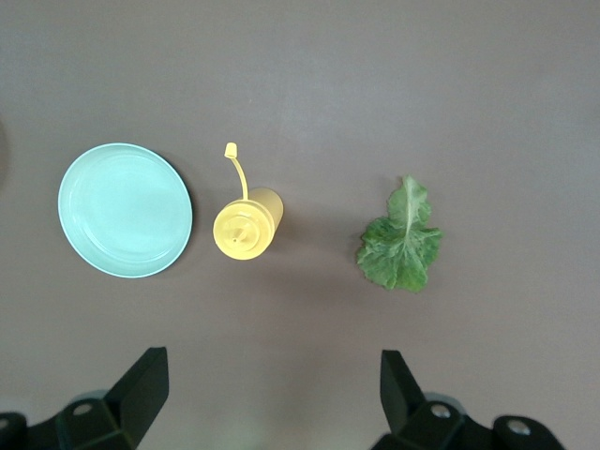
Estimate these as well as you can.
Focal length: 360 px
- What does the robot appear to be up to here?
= Possibly picking up tabletop items
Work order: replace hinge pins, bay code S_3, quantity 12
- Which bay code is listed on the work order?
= S_3
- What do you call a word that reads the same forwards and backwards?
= A word that reads the same both ways is called a palindrome.
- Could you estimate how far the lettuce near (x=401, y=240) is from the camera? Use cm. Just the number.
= 52.7
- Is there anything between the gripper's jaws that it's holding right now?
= No, it's holding nothing
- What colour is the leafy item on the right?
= The leafy item is green.
